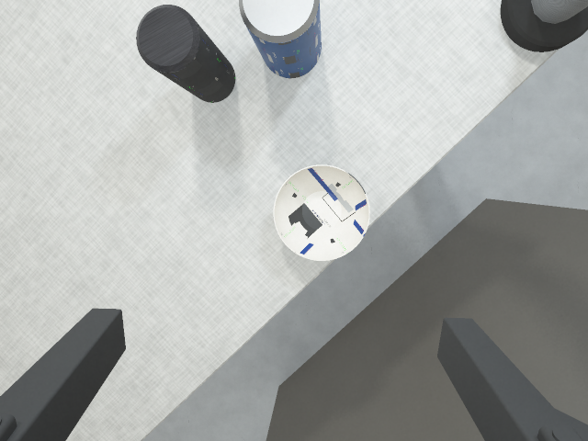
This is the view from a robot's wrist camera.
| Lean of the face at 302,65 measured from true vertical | 0 degrees |
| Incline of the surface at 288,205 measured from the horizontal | 49 degrees |
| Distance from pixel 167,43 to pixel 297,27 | 10.5 cm |
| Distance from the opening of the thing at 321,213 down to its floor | 3.5 cm |
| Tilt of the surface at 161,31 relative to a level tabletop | 0 degrees |
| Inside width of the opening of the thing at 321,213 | 9.9 cm |
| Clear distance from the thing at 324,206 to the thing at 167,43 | 11.6 cm |
